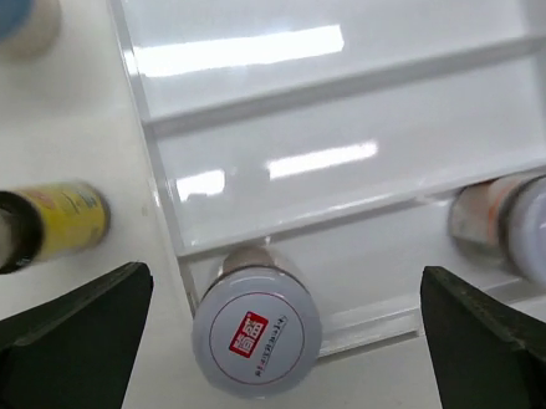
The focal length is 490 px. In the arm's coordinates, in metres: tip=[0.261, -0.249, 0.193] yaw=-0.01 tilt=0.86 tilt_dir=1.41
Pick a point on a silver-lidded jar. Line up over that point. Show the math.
Silver-lidded jar: pixel (255, 318)
Where the gripper would land: (248, 238)
Gap right in the picture ≈ -0.003 m
Gap up in the picture ≈ -0.031 m
Picture right, in the arm's axes = (cos(yaw), sin(yaw)) = (cos(-0.01), sin(-0.01)) = (1.000, -0.010)
Picture up, in the arm's axes = (-sin(yaw), cos(yaw)) = (0.010, 1.000)
Move = gap right × picture right + gap up × picture up = -0.003 × (1.000, -0.010) + (-0.031) × (0.010, 1.000) = (-0.003, -0.031) m
Target = tip + move = (0.261, -0.249) + (-0.003, -0.031) = (0.258, -0.280) m
Distance to move = √((-0.003)² + (-0.031)²) = 0.031 m
Lined up already (within 0.02 m)? 0.031 ≥ 0.02, so no
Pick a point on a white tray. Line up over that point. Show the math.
White tray: pixel (332, 72)
Where the gripper would land: (248, 238)
Gap right in the picture ≈ 0.054 m
Gap up in the picture ≈ 0.108 m
Picture right, in the arm's axes = (cos(yaw), sin(yaw)) = (cos(-0.01), sin(-0.01)) = (1.000, -0.010)
Picture up, in the arm's axes = (-sin(yaw), cos(yaw)) = (0.010, 1.000)
Move = gap right × picture right + gap up × picture up = 0.054 × (1.000, -0.010) + 0.108 × (0.010, 1.000) = (0.055, 0.107) m
Target = tip + move = (0.261, -0.249) + (0.055, 0.107) = (0.316, -0.142) m
Distance to move = √(0.055² + 0.107²) = 0.120 m
Lined up already (within 0.02 m)? 0.120 ≥ 0.02, so no
